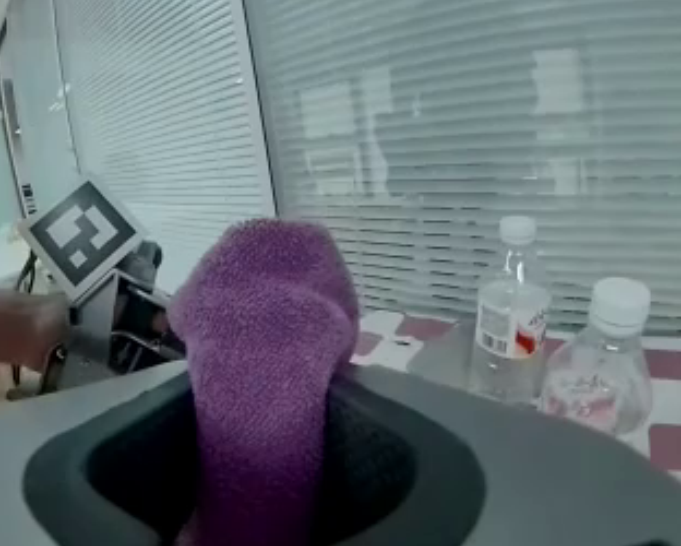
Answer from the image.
What's the as-the-crow-flies distance from the spot at 341,29 to the spot at 479,346 (cm)? 50.5
Under 30 cm from the camera, the spot at 559,151? Yes or no? No.
What's the distance from my viewpoint to the spot at 70,66 (cm)? 86.0
Estimate how far from the lens the spot at 415,330 is. Give it in cm. 55.4
How far do you reckon the spot at 276,167 is from the spot at 70,66 (cm)? 112.3
Distance of the spot at 559,151 relative to the spot at 415,330 (cm)? 33.9
I'd like the distance from the camera to the spot at 341,29. Give it in cm. 46.1
